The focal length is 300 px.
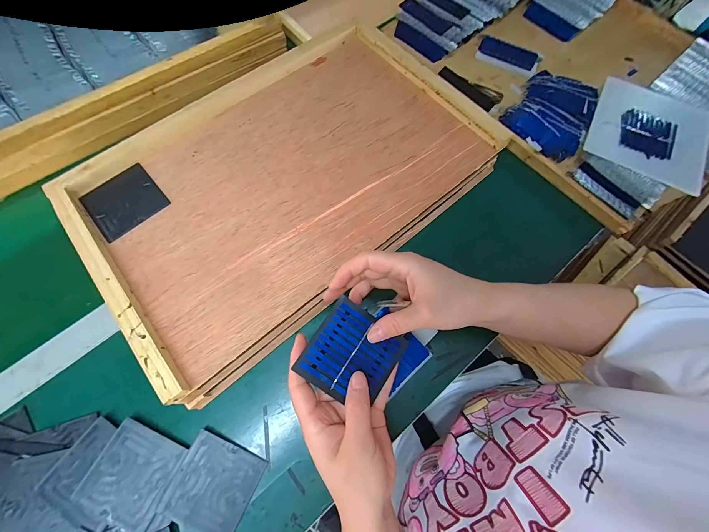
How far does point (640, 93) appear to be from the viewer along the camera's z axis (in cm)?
44.6

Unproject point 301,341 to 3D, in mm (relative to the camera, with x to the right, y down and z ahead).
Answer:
(-48, 69, 273)

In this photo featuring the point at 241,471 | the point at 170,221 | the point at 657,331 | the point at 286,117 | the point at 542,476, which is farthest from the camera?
the point at 286,117

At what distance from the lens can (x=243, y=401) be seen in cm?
33.5

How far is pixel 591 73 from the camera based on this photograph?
1.694ft

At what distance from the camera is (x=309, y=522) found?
0.307 m

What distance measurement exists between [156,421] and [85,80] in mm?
461

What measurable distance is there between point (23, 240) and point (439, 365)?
585 mm

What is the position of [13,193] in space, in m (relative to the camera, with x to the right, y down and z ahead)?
(-0.468, -0.100, 0.411)

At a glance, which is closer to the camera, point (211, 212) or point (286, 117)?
point (211, 212)

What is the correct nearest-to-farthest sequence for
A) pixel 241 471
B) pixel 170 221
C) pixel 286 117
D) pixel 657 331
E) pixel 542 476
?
1. pixel 542 476
2. pixel 657 331
3. pixel 241 471
4. pixel 170 221
5. pixel 286 117

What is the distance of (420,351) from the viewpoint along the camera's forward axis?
13.30 inches

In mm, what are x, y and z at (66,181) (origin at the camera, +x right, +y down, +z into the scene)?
(-337, -99, 350)

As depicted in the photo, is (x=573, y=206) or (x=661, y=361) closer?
(x=661, y=361)

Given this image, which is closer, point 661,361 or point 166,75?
point 661,361

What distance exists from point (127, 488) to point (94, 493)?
2.9cm

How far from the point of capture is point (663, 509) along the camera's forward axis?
173 millimetres

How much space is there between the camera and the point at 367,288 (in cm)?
31.3

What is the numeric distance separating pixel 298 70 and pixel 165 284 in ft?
1.130

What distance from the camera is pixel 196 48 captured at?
1.409ft

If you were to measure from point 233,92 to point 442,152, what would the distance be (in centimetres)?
29.0

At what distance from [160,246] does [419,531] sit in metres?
0.385

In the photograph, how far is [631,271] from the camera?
2.406ft
